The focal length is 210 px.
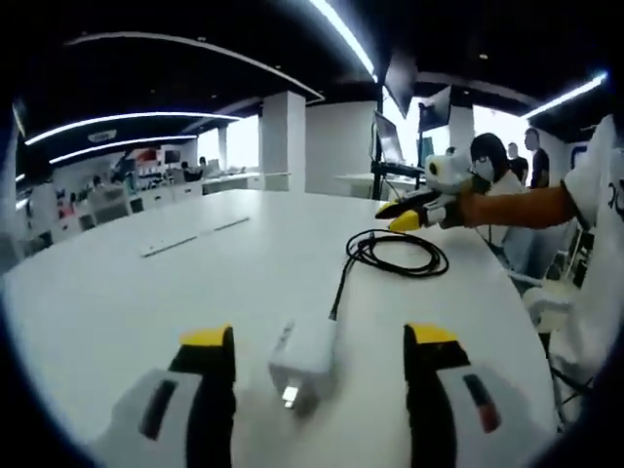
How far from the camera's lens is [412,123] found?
3517 mm

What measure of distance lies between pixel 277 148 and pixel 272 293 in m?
4.499

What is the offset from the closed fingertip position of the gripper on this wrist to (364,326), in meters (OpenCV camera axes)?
(0.047, 0.035, 0.047)

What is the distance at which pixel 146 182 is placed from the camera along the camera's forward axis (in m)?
4.198

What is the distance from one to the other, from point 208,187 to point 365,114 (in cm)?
389.5

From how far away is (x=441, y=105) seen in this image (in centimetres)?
113.6

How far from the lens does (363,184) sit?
2.221m

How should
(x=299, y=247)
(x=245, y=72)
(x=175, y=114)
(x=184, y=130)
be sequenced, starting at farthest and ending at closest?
(x=184, y=130) > (x=175, y=114) > (x=245, y=72) > (x=299, y=247)

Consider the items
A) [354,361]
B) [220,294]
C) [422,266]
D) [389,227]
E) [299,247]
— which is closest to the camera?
[354,361]

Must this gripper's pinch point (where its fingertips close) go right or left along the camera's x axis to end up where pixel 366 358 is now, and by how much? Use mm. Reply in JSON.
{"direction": "right", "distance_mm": 42}

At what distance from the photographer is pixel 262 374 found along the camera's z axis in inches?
4.70

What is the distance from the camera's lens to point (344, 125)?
180.47 inches

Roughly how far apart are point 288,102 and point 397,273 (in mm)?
4629

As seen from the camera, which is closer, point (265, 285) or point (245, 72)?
point (265, 285)

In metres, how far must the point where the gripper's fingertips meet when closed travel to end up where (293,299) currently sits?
0.091

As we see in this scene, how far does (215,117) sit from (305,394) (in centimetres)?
617.0

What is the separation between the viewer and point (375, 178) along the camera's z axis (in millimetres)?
988

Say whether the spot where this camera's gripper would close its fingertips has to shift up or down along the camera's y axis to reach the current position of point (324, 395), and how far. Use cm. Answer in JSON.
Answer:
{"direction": "down", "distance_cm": 5.8}

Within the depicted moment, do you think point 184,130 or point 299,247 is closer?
point 299,247

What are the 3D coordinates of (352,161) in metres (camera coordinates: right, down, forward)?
(0.881, -1.733, 4.699)

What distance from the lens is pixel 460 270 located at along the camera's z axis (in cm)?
25.4

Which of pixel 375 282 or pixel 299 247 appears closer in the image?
pixel 375 282

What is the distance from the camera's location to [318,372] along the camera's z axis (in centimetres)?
8.3

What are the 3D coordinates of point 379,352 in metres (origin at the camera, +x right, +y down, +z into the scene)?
(0.051, 0.096, 0.139)

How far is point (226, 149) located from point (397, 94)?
19.491 feet

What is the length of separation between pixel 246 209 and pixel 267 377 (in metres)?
0.573

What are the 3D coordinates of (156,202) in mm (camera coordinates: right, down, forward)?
(-1752, -338, 1731)
